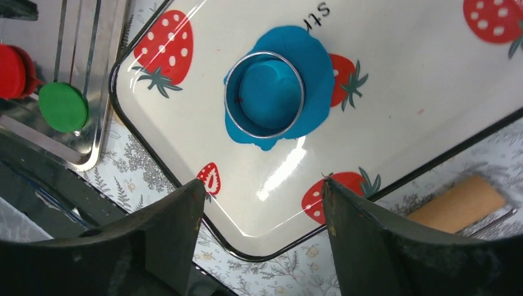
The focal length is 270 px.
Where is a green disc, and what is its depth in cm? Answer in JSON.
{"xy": [62, 103], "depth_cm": 32.3}
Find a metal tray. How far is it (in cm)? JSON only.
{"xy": [70, 41], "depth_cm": 30.6}
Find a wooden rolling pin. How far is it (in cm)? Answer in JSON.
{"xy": [473, 200], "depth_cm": 21.5}
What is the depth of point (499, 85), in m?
0.210
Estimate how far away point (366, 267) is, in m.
0.083
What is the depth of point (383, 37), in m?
0.222
